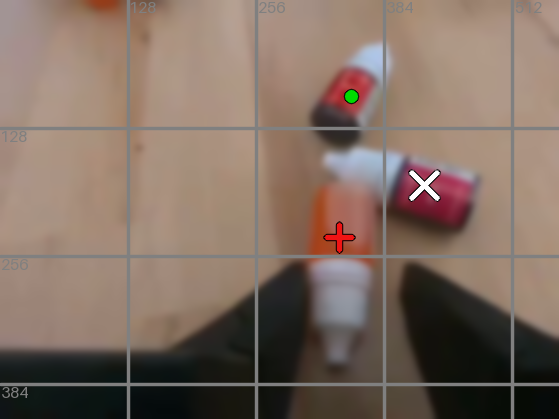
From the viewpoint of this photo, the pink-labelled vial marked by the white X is eleven centimetres away.
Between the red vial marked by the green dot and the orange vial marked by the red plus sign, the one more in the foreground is the orange vial.
